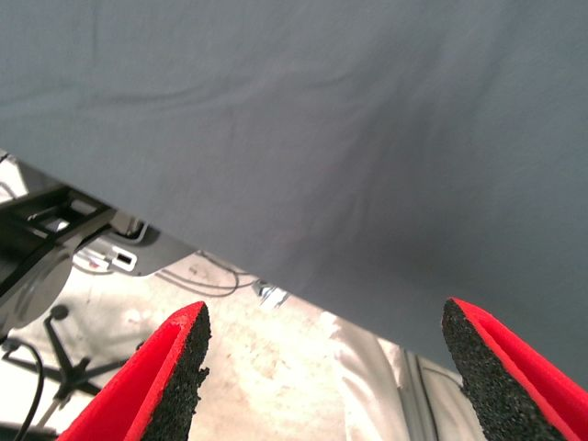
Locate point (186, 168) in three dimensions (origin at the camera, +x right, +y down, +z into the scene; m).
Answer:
(-0.063, -0.034, 0.205)

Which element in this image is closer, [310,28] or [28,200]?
[310,28]

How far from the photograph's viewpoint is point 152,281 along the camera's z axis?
147.6cm

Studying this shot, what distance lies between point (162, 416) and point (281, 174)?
153 millimetres

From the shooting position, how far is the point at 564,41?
159 millimetres

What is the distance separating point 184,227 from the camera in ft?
0.741

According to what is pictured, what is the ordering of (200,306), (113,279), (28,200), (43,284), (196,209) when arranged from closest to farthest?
(200,306), (196,209), (43,284), (28,200), (113,279)

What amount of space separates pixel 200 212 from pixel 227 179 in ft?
0.097

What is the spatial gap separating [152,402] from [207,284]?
1.444 metres

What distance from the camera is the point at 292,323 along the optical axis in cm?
152.0

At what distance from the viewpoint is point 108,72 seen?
0.181 m

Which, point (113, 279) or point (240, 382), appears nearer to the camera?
point (113, 279)

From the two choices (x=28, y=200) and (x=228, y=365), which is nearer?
(x=28, y=200)

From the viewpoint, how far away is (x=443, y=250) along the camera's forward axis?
0.218 metres

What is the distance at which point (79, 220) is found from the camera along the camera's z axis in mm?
622

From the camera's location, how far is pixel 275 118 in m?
0.187

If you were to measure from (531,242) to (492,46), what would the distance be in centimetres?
11.6

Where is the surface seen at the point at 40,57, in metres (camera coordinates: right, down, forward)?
(-0.130, -0.087, 0.179)

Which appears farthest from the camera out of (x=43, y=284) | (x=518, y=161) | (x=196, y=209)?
(x=43, y=284)

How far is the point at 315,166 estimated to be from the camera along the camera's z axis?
199 millimetres

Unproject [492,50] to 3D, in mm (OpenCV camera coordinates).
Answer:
(92, -83, 162)

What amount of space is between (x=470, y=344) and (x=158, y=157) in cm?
18.3

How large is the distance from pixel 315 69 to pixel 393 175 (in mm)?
70
